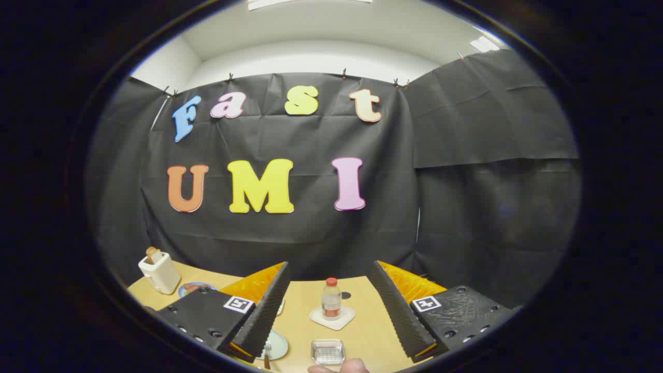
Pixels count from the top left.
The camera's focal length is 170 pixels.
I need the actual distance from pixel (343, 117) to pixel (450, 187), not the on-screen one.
about 29.8 inches

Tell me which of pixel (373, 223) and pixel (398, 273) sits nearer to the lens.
pixel (398, 273)

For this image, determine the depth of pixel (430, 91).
about 28.8 inches

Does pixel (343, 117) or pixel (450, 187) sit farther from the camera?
pixel (343, 117)

